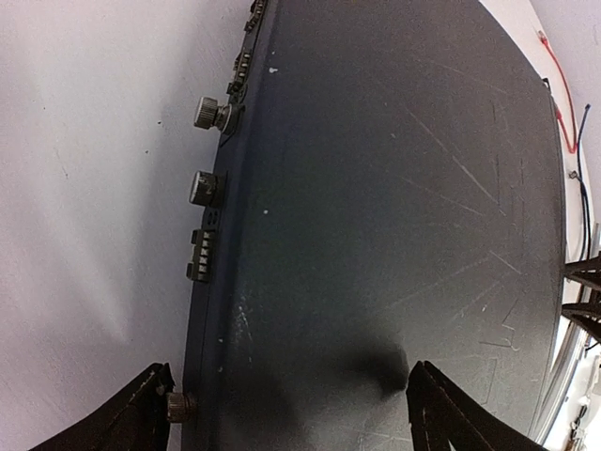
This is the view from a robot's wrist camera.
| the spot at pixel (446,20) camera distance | 0.128 m |
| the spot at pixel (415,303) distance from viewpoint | 0.099 m |
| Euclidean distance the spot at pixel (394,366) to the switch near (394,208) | 0.052 m |
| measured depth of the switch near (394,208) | 0.097 m |
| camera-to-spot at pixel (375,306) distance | 0.091 m |
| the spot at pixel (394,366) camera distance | 0.094 m |
